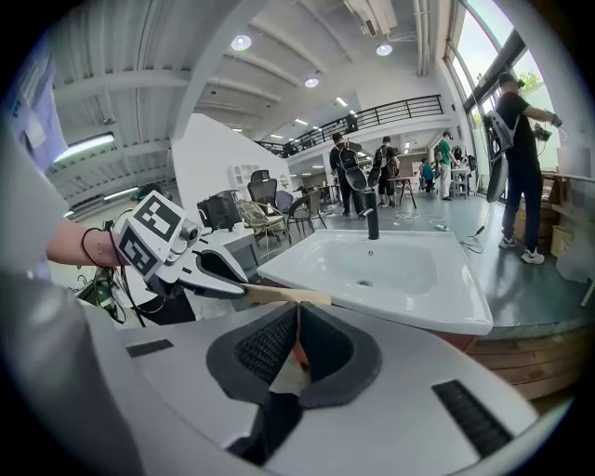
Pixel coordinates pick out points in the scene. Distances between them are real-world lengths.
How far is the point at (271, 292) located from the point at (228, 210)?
Approximately 269.4 centimeters.

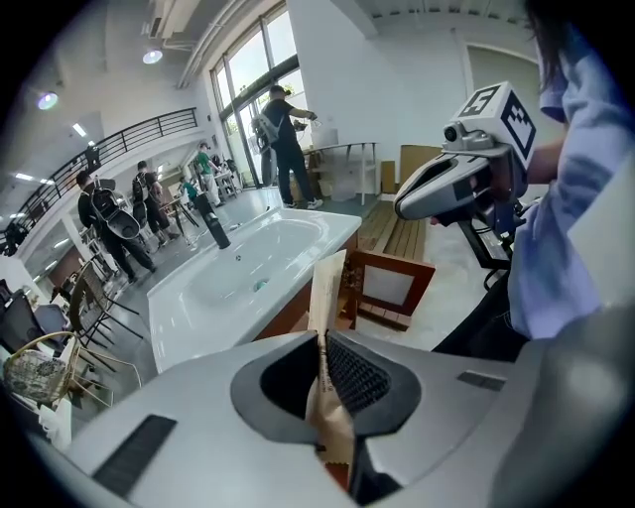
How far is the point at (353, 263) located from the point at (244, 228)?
Approximately 42.8 centimeters.

